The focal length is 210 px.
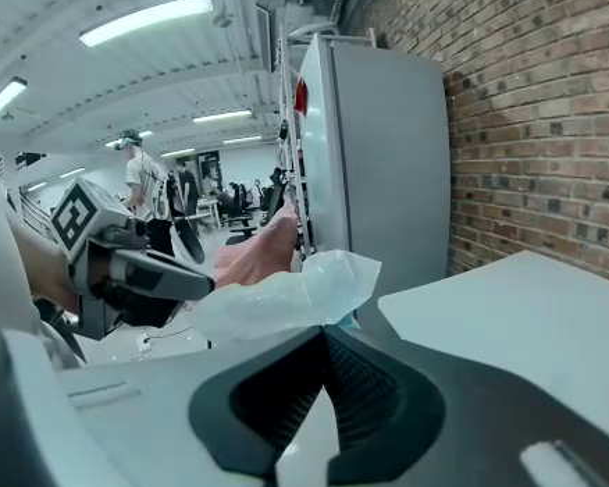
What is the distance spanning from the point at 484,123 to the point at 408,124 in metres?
0.321

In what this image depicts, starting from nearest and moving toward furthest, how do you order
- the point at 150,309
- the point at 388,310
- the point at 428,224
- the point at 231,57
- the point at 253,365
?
the point at 253,365 < the point at 150,309 < the point at 388,310 < the point at 428,224 < the point at 231,57

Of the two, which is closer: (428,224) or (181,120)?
(428,224)

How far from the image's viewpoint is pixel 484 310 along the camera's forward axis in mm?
352

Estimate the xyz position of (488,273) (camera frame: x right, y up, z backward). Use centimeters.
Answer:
(51.8, -9.6, -46.6)

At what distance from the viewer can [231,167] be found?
12.403ft

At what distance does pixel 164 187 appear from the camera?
63.70 inches

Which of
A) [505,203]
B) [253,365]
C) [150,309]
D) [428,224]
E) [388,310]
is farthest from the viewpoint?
[428,224]

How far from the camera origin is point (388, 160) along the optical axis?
27.21 inches

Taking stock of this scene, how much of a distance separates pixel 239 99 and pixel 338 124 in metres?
3.771

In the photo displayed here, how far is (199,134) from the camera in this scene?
142.01 inches

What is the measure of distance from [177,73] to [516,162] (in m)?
4.104

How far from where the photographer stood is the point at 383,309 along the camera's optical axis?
44.2 centimetres

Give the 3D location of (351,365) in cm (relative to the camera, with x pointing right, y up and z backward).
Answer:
(1.9, -5.4, -8.5)

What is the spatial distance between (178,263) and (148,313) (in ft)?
0.226

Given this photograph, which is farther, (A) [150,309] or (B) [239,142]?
(B) [239,142]

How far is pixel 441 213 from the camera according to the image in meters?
0.802

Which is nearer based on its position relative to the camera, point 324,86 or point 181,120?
point 324,86

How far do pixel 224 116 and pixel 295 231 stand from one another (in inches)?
137.57

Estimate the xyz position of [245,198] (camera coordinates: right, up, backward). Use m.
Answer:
(-1.081, 0.807, -3.715)

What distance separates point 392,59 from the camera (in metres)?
0.577

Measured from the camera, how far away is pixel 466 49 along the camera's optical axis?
49.7 centimetres
